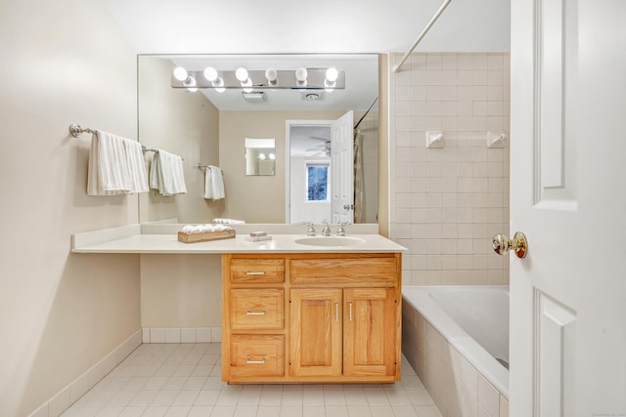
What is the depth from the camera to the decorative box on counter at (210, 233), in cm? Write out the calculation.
Edges: (177, 234), (235, 231)
Actual span parallel to the image plane ~ 37.2 cm
Span in pixels = sqrt((235 - 177)**2 + (234 - 231)**2) = 58 px
Focal length ~ 310 px
Depth = focal length * actual span / span in pixels = 310 * 37.2 / 58 = 198.8 cm
